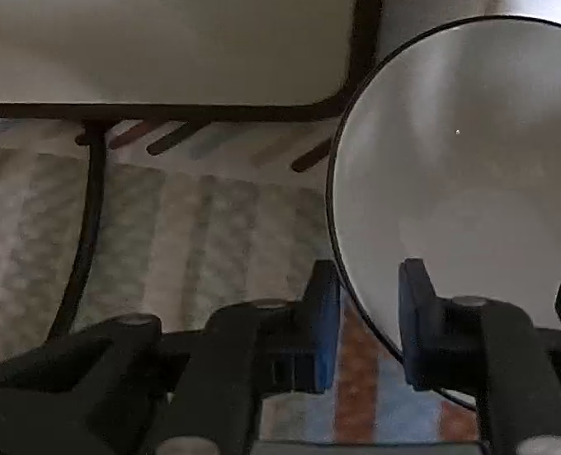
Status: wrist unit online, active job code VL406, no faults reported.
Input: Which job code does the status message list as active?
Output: The active job code is VL406.
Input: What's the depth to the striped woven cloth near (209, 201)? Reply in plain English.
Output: From the lens, the striped woven cloth near (209, 201) is about 9.1 inches away.
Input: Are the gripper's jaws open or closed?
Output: Open
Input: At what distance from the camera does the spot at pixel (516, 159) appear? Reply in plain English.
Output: By my estimate, the spot at pixel (516, 159) is 7.4 inches from the camera.
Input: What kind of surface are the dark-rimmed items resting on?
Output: They are resting on a striped, multicoloured cloth.
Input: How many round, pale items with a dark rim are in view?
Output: There is one round, pale item with a dark rim.
